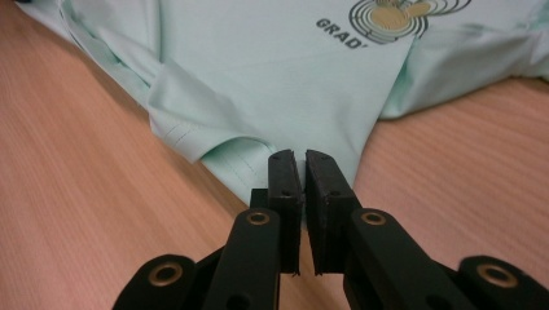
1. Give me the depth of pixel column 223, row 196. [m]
Estimated at 0.152 m.
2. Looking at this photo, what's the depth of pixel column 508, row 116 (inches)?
Estimated at 5.9 in.
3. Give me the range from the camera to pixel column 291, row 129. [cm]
That's 16.0 cm.
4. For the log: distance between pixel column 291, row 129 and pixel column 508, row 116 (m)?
Best guess: 0.116 m.
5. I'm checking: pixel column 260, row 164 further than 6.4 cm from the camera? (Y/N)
Y
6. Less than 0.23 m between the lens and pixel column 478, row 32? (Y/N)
Y
